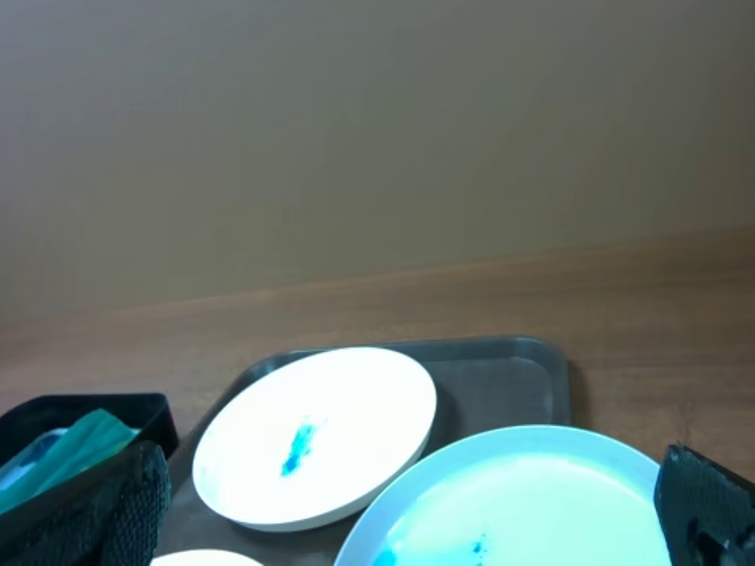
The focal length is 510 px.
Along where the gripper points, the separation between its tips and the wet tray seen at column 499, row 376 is 27 cm.
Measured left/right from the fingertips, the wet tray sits 7 cm right.
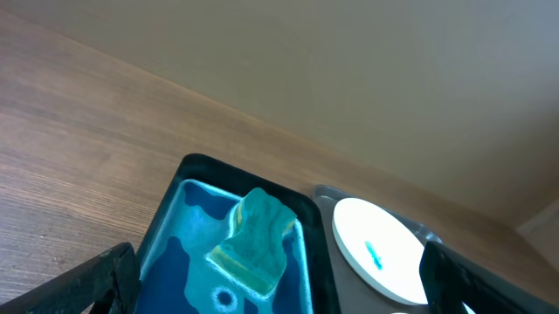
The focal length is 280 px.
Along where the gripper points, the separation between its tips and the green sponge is 14 cm.
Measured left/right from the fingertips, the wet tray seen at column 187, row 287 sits 8 cm left.
